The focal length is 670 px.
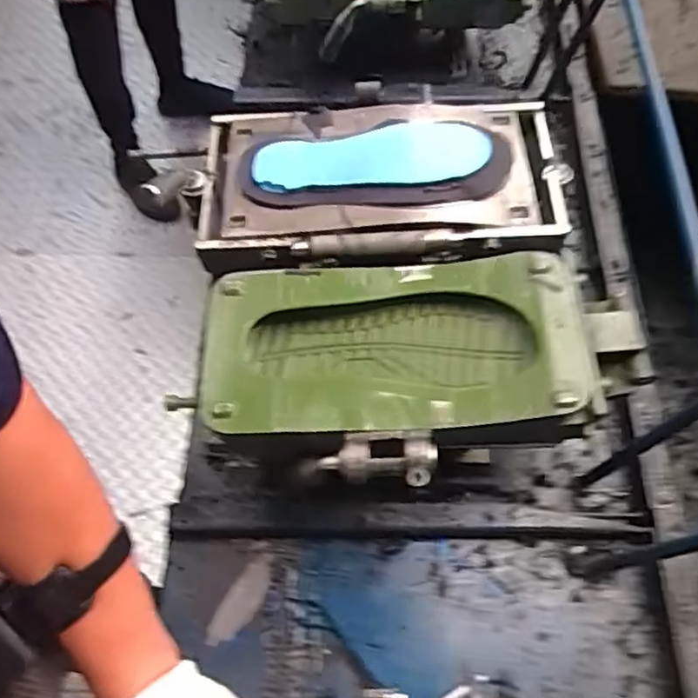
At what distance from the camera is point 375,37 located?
1.099m

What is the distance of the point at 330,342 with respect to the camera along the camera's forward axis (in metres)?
0.654

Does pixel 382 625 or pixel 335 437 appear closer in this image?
pixel 335 437

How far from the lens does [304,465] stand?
0.577 m

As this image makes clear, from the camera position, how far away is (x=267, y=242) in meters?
0.684

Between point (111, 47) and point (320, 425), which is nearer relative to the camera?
point (320, 425)

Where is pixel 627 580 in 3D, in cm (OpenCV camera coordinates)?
(27.7, 23.0, 66.6)

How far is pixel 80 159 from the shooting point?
201.4 cm

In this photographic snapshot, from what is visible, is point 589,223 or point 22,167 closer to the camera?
point 589,223

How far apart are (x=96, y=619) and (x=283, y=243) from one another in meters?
0.388

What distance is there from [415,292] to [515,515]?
0.250m

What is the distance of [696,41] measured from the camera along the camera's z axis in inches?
40.86

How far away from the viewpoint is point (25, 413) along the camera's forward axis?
399 millimetres

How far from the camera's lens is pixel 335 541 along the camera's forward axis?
2.273 ft

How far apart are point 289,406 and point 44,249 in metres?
1.535

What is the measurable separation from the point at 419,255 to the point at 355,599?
34.8 cm

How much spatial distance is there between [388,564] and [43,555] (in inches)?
14.39

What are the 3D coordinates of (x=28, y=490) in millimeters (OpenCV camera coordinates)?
(-192, 85, 399)

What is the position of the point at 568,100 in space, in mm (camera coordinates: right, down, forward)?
(313, -353, 943)

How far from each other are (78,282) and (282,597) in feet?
4.452

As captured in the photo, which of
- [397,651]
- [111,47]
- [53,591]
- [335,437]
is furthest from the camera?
[111,47]

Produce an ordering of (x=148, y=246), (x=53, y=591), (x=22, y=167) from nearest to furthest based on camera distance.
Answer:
1. (x=53, y=591)
2. (x=148, y=246)
3. (x=22, y=167)

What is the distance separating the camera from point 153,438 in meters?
1.505
